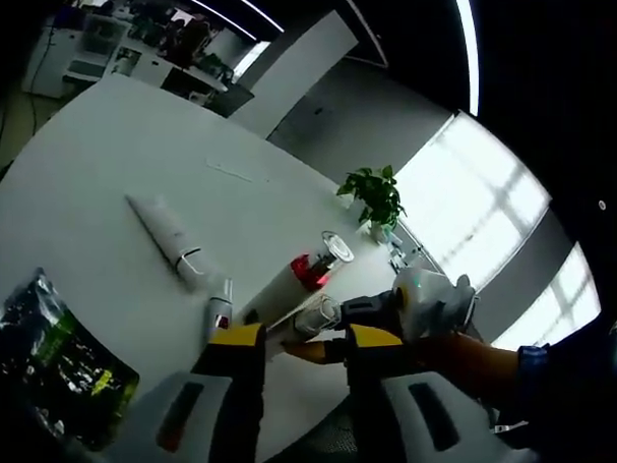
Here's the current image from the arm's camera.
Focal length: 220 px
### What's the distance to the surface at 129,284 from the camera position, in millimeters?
170 mm

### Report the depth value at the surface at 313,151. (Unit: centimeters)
336.3 cm

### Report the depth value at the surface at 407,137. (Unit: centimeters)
253.9 cm

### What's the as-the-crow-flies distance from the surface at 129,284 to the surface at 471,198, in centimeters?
283.1 cm

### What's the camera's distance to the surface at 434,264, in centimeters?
216.9 cm

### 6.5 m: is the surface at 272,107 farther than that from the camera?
nope

